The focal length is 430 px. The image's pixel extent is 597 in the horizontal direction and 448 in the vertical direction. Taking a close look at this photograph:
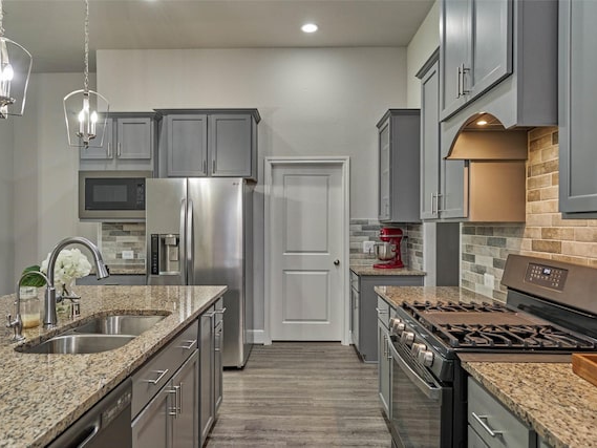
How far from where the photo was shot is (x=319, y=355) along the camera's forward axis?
4.43 metres

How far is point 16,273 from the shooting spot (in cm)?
535

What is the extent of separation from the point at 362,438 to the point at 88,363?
198cm

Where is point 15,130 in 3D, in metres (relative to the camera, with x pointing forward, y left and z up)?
(5.32, 3.56, 1.17)

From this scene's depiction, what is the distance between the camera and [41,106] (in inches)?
211

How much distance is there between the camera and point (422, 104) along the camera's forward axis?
9.55ft

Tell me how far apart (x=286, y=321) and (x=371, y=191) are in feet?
5.84

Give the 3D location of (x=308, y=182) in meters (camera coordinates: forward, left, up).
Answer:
(4.95, -0.12, 0.48)

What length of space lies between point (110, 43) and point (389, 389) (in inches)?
178

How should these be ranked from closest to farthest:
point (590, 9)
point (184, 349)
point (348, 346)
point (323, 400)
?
point (590, 9)
point (184, 349)
point (323, 400)
point (348, 346)

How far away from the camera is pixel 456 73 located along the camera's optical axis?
6.51 feet

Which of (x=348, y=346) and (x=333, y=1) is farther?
(x=348, y=346)

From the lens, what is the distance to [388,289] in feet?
9.78

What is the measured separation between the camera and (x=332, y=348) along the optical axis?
15.3ft

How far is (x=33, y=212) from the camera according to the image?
531cm

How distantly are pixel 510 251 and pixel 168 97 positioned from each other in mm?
3999

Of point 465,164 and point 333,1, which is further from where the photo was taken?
point 333,1

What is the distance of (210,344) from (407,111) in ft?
9.24

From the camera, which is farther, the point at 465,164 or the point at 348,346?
the point at 348,346

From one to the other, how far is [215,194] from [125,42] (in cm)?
219

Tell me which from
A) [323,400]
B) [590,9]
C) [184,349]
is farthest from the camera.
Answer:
[323,400]

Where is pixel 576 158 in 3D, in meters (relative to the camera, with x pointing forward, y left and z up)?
(1.29, -0.83, 0.19)

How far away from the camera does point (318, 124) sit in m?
4.88
